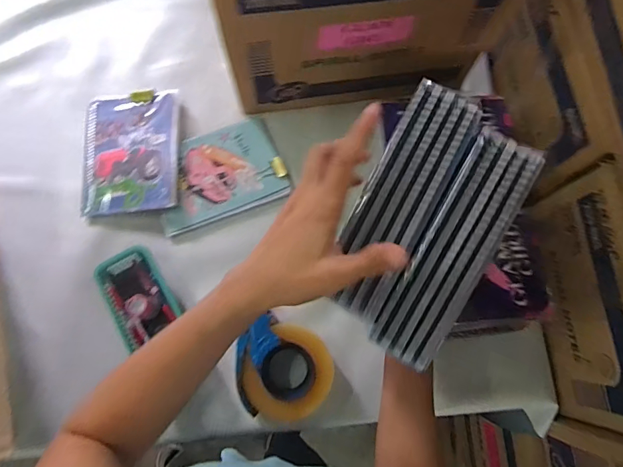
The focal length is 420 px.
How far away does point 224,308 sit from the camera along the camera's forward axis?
1.016 ft

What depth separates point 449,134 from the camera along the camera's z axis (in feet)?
1.137

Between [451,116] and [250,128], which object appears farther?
[250,128]

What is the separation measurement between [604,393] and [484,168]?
458mm

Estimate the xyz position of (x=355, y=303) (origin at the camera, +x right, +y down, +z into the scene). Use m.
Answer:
(0.036, 0.057, 0.347)

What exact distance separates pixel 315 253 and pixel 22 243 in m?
0.633

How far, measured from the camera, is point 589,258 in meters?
0.586

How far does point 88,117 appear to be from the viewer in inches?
30.44

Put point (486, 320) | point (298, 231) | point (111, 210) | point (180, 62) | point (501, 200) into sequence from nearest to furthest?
point (298, 231) < point (501, 200) < point (486, 320) < point (111, 210) < point (180, 62)

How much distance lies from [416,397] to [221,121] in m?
0.570

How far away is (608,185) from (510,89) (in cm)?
29.7

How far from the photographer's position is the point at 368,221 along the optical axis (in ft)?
1.146

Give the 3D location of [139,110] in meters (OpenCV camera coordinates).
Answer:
(-0.305, -0.219, 0.752)

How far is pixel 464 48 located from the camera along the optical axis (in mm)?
701

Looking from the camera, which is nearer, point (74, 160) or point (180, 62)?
point (74, 160)

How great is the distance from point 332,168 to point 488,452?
902 mm

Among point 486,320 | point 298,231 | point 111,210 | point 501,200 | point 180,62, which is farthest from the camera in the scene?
point 180,62

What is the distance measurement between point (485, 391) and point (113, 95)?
2.765ft

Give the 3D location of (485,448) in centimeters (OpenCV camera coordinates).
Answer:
(38.8, 47.8, 94.2)

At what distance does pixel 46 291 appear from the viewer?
69.0cm

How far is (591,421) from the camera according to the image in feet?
2.029

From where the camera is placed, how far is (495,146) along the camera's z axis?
1.109ft

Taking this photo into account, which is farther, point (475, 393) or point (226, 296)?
point (475, 393)
